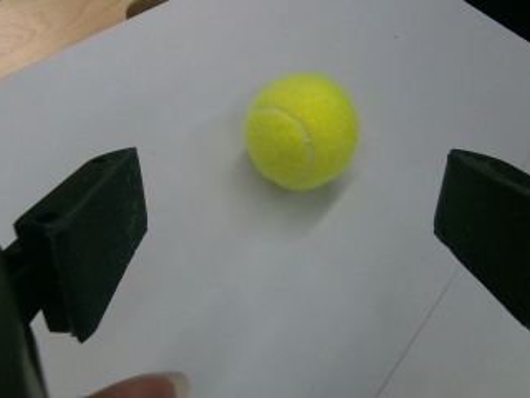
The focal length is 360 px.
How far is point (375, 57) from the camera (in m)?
0.308
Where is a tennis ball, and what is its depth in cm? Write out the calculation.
Position in the image: (300, 125)
Opposite edges: (302, 75), (302, 189)
Size in the image = 189 - 75 = 114 px
Physical size ~ 6.3 cm
Depth = focal length * physical size / size in the image = 360 * 6.3 / 114 = 19.9 cm
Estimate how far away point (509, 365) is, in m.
0.203
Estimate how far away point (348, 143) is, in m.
0.195
